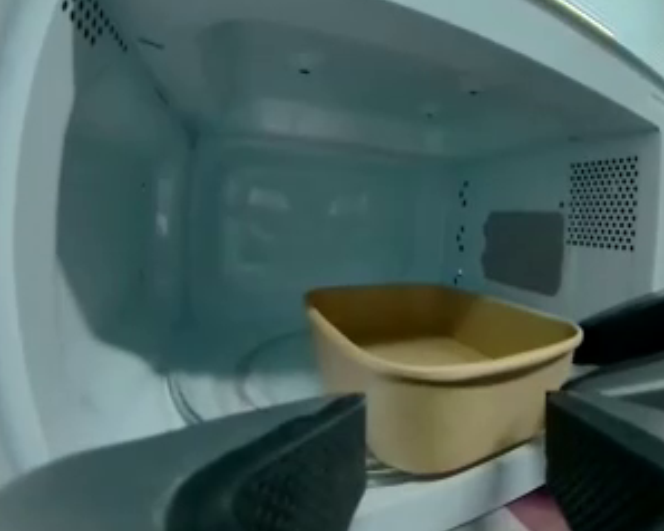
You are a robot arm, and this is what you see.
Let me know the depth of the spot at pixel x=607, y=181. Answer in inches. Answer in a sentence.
The distance between the lens and the spot at pixel x=607, y=181 is 6.7 inches.
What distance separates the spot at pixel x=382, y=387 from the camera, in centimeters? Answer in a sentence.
From the viewpoint of this photo, the spot at pixel x=382, y=387 is 11.7 centimeters away.
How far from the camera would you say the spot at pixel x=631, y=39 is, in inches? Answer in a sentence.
The camera is separated from the spot at pixel x=631, y=39 by 21.4 inches.
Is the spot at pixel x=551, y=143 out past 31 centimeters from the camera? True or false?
False
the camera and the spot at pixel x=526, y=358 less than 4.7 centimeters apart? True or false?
False
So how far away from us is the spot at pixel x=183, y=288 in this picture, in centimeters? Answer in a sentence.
The distance between the lens and the spot at pixel x=183, y=288 is 32.6 centimeters.
